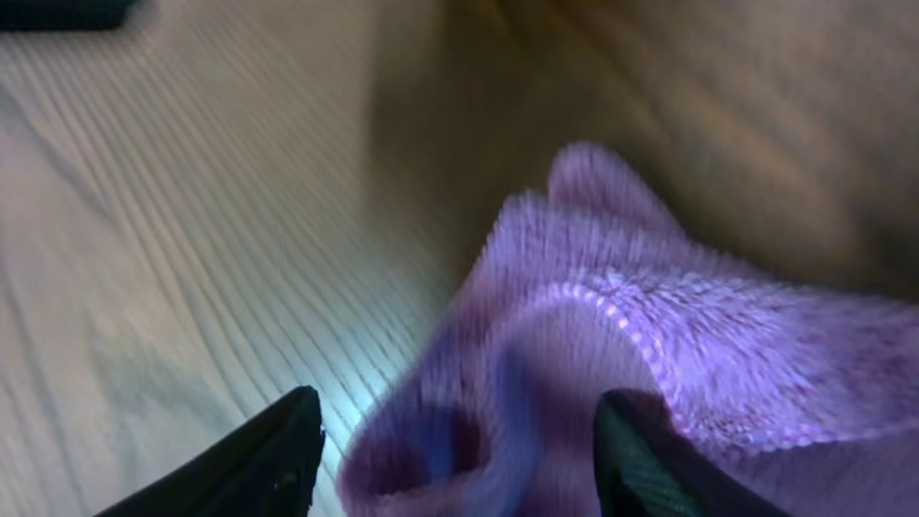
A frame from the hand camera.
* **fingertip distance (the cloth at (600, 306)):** 5cm
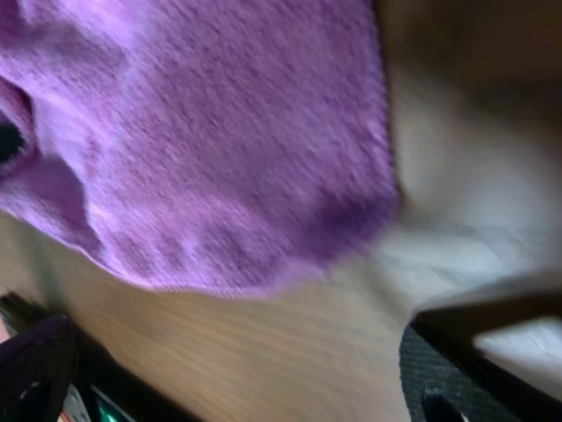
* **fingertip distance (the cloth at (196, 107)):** 7cm
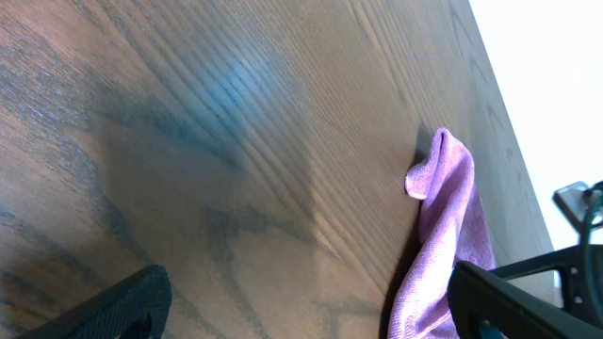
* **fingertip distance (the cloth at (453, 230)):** 24cm
